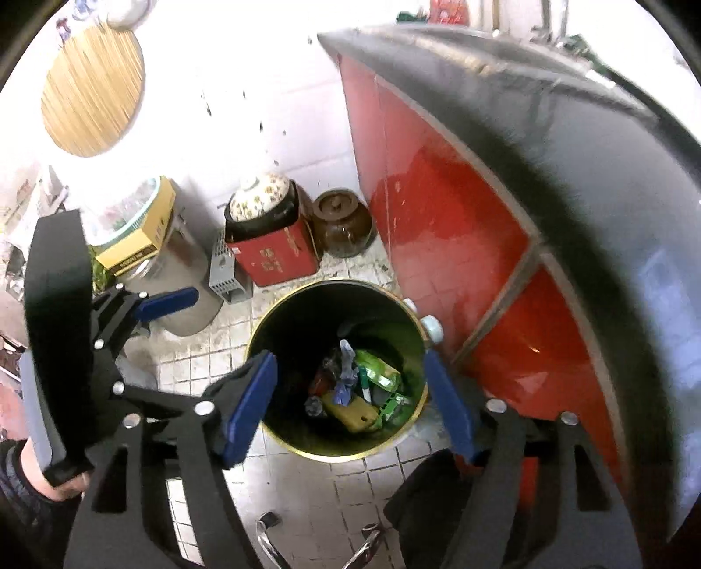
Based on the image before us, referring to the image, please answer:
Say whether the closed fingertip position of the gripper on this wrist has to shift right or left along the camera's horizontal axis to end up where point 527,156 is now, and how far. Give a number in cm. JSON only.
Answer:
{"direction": "right", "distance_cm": 8.4}

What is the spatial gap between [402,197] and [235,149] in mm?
614

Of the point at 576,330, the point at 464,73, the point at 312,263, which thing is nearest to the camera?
the point at 576,330

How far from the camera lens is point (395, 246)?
0.630 meters

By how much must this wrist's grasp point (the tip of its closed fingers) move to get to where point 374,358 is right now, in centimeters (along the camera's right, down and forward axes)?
(3.9, 9.1, 34.2)

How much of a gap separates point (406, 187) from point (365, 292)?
18.1 centimetres

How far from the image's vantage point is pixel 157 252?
605 millimetres

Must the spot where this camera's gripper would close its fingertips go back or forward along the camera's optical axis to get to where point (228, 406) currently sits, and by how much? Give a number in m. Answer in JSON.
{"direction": "back", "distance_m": 0.058}

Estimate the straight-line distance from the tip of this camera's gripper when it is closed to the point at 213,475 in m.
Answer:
0.091

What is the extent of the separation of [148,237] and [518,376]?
80.5 centimetres

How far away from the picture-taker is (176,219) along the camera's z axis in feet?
2.318

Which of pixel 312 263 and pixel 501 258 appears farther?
pixel 312 263

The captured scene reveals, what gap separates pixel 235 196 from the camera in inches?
29.88

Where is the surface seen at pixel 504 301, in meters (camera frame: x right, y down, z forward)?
(0.131, 0.012, 0.207)

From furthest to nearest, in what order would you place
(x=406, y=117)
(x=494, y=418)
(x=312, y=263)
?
1. (x=312, y=263)
2. (x=406, y=117)
3. (x=494, y=418)

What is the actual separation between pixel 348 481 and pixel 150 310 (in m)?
0.658

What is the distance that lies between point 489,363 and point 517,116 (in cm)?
24.9

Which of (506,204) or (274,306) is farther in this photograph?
(274,306)

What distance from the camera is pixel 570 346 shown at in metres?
0.127

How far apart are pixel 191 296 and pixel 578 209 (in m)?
0.243

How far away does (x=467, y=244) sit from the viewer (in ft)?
0.832

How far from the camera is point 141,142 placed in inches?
22.26

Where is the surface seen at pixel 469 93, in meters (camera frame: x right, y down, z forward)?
(0.078, -0.130, 0.133)

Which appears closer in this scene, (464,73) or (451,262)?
(464,73)

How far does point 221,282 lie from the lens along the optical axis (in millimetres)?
818

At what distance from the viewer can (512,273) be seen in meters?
0.184

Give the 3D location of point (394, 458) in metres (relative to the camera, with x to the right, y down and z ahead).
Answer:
(0.107, 0.440, 0.590)
